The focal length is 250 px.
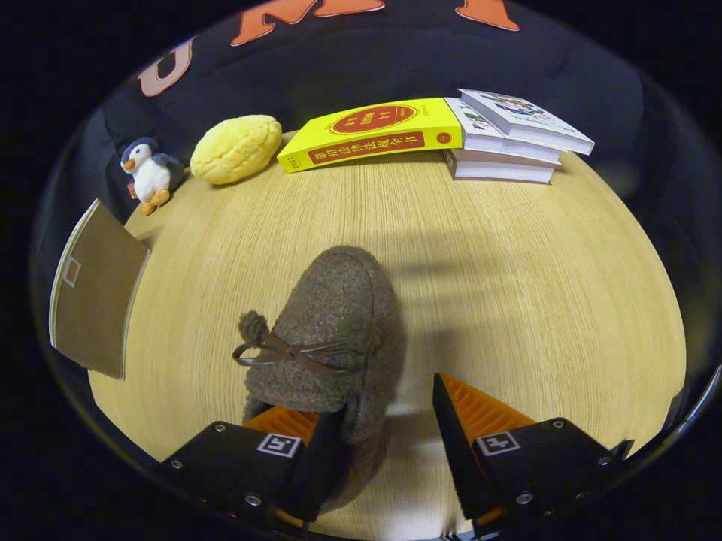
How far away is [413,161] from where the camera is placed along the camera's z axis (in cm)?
28.3

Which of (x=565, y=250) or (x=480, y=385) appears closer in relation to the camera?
(x=480, y=385)

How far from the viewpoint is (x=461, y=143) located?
0.784 ft

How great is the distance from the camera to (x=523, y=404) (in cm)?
12.8

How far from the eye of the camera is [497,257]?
0.632 ft

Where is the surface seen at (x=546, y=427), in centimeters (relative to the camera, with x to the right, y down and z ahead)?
(6.8, 6.9, 5.4)

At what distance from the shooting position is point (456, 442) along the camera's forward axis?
6.8 cm

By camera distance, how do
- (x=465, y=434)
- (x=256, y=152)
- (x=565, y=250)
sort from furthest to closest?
(x=256, y=152)
(x=565, y=250)
(x=465, y=434)

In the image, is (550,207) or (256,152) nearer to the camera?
(550,207)

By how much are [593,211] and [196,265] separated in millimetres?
516

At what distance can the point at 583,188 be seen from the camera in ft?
0.730

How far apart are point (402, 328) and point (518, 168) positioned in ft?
0.845

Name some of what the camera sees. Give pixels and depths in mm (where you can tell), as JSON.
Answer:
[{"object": "yellow book", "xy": [372, 131], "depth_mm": 258}, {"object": "yellow bread-shaped toy", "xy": [235, 148], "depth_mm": 289}, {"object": "penguin plush", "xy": [148, 173]}, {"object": "wooden table", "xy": [542, 300], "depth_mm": 164}, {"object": "brown fuzzy shoe", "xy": [338, 331], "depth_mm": 129}]

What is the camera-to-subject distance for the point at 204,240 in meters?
0.291

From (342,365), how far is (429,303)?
0.097 meters

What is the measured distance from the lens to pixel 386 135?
0.254 m

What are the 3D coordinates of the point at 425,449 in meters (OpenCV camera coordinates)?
(0.041, 0.149, 0.129)

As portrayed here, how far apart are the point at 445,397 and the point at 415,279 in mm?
115
